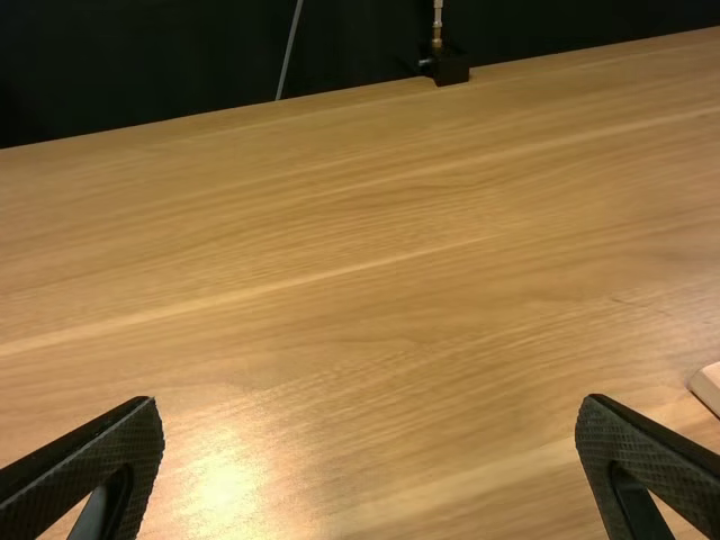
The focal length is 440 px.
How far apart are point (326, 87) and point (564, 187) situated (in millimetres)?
452

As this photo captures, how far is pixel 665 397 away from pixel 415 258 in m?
0.171

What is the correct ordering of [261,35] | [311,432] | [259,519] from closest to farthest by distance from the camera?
[259,519]
[311,432]
[261,35]

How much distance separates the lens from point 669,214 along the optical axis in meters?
0.338

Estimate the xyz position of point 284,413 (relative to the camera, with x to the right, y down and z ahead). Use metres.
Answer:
(-0.043, 0.079, 0.237)

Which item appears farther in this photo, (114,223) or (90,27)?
(90,27)

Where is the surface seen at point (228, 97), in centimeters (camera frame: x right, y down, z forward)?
(-19.7, -24.9, 63.8)

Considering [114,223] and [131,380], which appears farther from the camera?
[114,223]

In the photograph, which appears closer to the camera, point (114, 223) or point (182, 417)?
point (182, 417)

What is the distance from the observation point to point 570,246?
1.049 feet

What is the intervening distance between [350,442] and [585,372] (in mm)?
134

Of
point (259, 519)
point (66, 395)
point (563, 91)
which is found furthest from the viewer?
point (563, 91)

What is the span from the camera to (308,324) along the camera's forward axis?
0.283 m

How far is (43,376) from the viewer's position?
0.268 m

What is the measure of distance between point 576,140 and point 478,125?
3.95 inches

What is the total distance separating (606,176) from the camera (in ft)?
1.260

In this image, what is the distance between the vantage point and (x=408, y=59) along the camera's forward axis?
688mm

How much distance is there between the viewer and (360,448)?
220 millimetres

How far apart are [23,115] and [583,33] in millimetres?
843

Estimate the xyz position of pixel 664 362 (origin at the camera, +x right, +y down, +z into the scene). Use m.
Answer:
(0.167, 0.053, 0.242)

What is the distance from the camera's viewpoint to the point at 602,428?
0.073 metres

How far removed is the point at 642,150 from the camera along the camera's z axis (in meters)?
0.412

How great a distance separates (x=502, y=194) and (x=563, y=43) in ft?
1.615
